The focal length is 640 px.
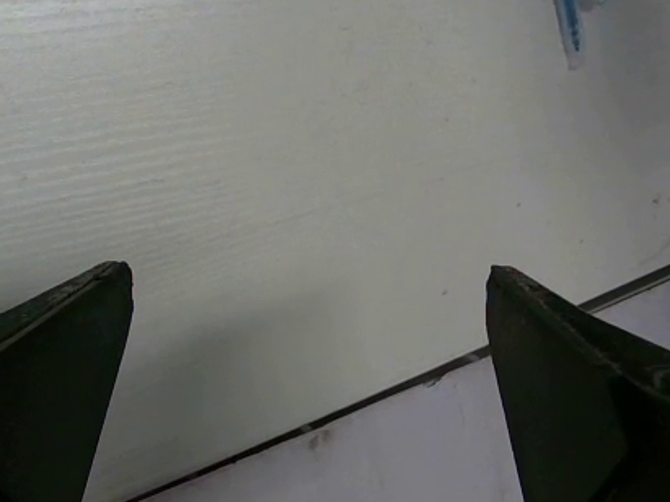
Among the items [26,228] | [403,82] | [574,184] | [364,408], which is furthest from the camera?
[574,184]

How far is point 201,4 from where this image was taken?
9.03 inches

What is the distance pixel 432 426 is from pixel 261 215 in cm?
14.1

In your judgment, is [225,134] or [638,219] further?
[638,219]

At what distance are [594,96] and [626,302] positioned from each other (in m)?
0.123

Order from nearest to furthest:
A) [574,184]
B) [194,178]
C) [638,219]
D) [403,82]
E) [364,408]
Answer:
1. [194,178]
2. [403,82]
3. [364,408]
4. [574,184]
5. [638,219]

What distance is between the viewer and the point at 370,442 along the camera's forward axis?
0.303 meters

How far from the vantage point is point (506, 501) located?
354 mm

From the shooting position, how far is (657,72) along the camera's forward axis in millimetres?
355

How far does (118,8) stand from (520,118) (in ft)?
0.635

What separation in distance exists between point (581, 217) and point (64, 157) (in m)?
0.261

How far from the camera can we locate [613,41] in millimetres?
333

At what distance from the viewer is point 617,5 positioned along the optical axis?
1.081 feet

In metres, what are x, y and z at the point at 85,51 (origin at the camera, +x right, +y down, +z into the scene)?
(-0.086, -0.069, 0.214)

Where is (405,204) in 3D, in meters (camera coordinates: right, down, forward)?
(0.032, -0.021, 0.289)

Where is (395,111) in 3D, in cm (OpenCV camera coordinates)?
(2.6, -6.1, 27.7)

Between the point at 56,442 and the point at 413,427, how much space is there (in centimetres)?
22.5

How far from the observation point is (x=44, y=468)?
0.109 metres

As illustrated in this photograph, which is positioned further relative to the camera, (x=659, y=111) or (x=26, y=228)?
(x=659, y=111)

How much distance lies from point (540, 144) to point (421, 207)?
7.8 centimetres

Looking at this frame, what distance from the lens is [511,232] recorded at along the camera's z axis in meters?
0.323

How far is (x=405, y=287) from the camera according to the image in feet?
0.977
